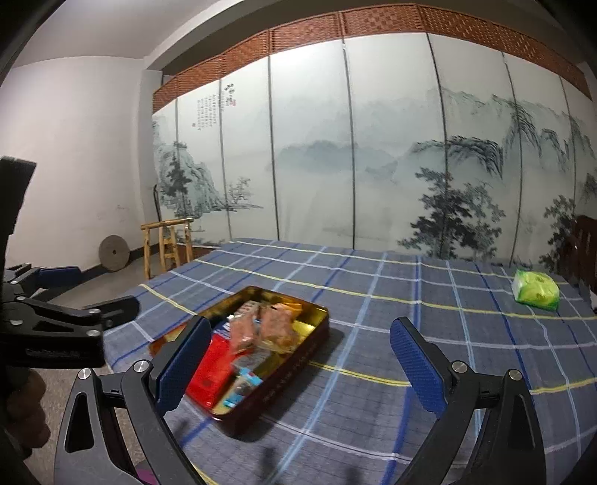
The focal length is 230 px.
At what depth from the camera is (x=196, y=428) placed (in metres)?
0.19

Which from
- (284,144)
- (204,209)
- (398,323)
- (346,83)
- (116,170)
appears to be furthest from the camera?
(116,170)

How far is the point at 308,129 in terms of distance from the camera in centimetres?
119.5

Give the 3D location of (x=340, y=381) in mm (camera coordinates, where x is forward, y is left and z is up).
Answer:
(270, -55, -171)

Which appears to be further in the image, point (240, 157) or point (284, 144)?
point (240, 157)

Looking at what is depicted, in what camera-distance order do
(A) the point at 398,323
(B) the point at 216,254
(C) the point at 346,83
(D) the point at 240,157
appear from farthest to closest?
(D) the point at 240,157
(C) the point at 346,83
(B) the point at 216,254
(A) the point at 398,323

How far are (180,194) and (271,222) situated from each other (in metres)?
1.04

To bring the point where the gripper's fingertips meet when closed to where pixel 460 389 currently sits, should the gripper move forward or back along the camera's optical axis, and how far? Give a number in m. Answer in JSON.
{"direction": "back", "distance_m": 0.075}

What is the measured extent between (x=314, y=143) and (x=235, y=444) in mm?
1334

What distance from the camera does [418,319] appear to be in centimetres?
37.7

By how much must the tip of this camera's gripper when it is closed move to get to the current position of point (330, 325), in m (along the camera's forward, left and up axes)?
(0.263, -0.055, -0.092)

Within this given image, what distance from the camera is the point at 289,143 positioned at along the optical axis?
1.28 m

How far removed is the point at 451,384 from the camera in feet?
0.20

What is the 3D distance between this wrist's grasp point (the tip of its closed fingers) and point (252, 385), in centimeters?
17.5

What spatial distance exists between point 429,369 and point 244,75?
1810 millimetres

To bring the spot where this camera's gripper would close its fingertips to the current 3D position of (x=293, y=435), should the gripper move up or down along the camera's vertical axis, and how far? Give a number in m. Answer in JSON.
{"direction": "down", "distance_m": 0.165}

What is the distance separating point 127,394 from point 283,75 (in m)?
1.59

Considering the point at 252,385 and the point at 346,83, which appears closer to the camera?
the point at 252,385

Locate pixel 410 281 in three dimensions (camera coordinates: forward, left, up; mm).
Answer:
(518, -276, -71)

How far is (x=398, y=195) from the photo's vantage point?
3.579ft

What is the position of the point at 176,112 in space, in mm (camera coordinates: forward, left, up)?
(1589, 1128, 1290)

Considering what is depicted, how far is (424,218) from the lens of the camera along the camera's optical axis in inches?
41.61

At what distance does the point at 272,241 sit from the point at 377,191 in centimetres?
64.4

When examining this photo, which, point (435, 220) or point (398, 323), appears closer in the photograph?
point (398, 323)

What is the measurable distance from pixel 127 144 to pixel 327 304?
11.387ft

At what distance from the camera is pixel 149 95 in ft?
7.50

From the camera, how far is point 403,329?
100mm
